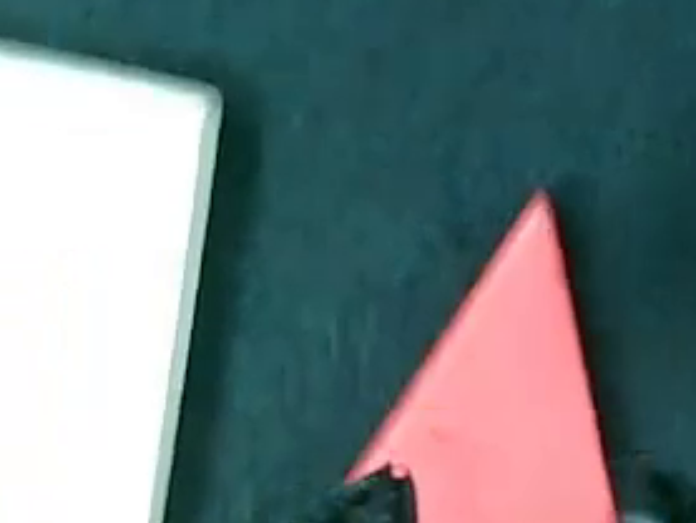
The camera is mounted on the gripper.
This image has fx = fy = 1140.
the red triangle at pixel (506,426) observed depth = 15.5 centimeters
3D dist the spot at pixel (222,69) to the red triangle at pixel (506,426) = 6.0 centimeters
the spot at pixel (579,473) camera range = 15.5 centimeters
depth to the spot at pixel (222,69) = 15.4 centimeters
